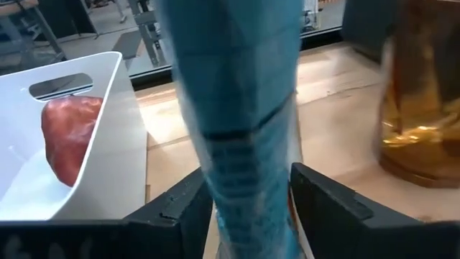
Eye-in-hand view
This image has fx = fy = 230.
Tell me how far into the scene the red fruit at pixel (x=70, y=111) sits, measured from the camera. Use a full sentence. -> The distance between the lens and the red fruit is 6.9 inches.
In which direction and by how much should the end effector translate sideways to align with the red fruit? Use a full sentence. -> The off-center distance of the red fruit from the gripper centerline is 5.2 inches to the left.
